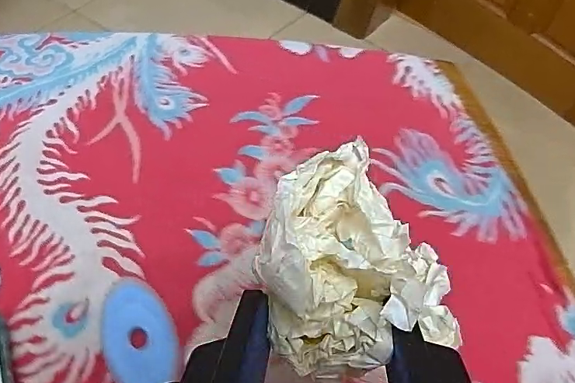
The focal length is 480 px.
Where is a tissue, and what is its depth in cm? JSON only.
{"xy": [339, 268], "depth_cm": 10.6}
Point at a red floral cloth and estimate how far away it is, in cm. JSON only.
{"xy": [32, 177], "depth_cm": 19.8}
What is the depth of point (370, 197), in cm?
12.2
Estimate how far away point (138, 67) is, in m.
0.265
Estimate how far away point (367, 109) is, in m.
0.297
